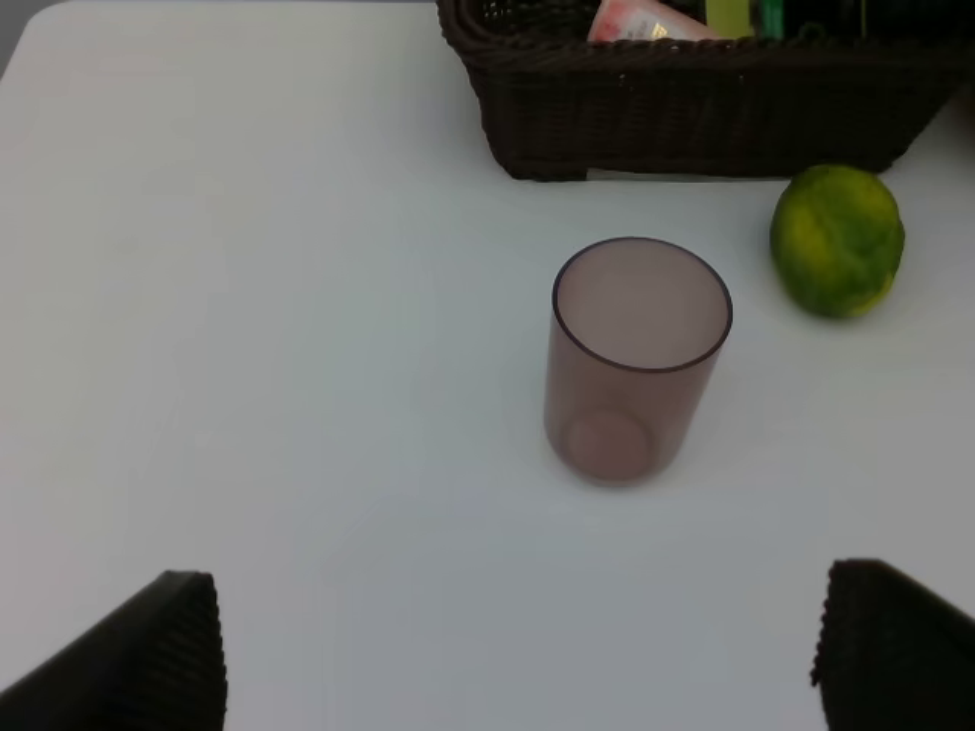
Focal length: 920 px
alignment offset from the gripper axis to the dark basket near <747, 107>:
5.0 in to the right; 0.5 in up
gripper tip distance to the mauve cup near <642, 323>:
10.1 in
fingertips to the dark basket near <747, 107> along approach axis:
15.2 in
finger-to-green fruit near <838, 229> gap:
14.0 in
